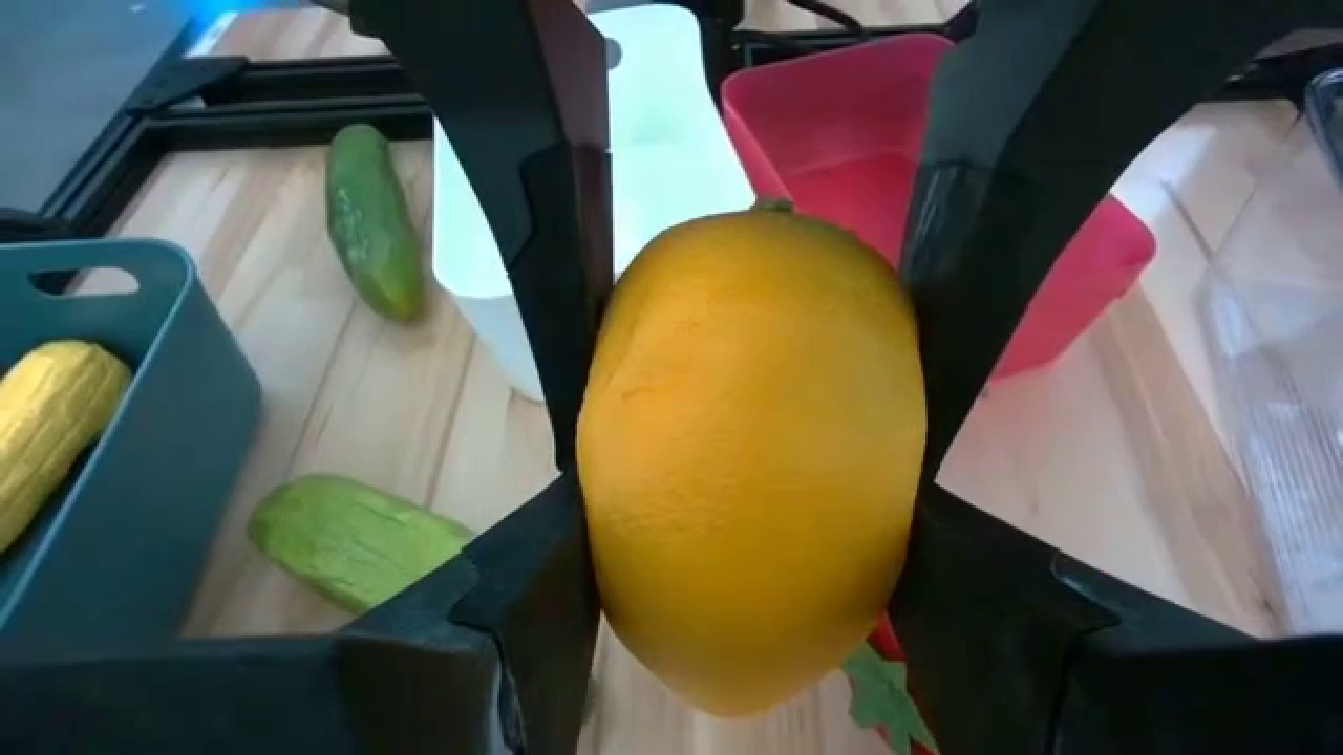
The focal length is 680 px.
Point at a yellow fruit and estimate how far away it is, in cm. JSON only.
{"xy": [752, 416], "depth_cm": 8.4}
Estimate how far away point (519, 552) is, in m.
0.08
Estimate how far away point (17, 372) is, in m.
0.29
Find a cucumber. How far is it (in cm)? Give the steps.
Position in the image: (374, 240)
Edge pixels: (332, 238), (408, 213)
Apparent size = √((408 - 332)² + (238 - 213)²) = 80 px
Real size ≈ 4.0 cm
Distance = focal length · real size / apparent size = 680 · 4.0 / 80 = 34.0 cm
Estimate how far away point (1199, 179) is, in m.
0.38
